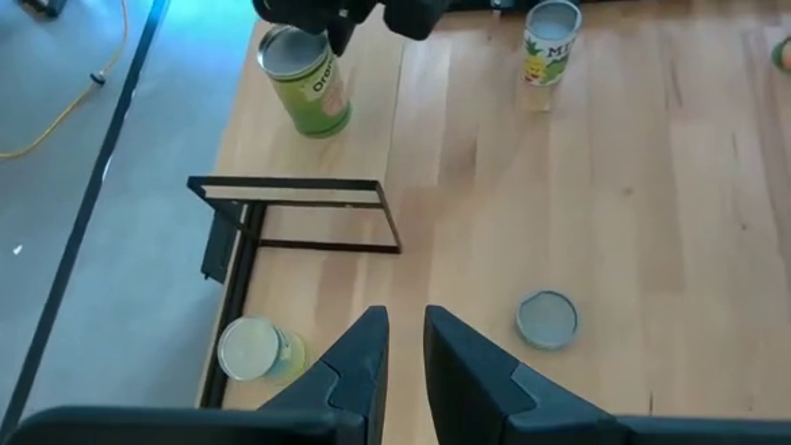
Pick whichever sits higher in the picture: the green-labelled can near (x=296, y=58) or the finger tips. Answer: the green-labelled can near (x=296, y=58)
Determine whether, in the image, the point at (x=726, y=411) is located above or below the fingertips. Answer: below
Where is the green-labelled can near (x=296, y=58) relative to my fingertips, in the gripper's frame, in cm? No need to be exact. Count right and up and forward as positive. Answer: -7, 8, 33
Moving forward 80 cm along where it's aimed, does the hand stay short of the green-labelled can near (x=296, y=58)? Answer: nope
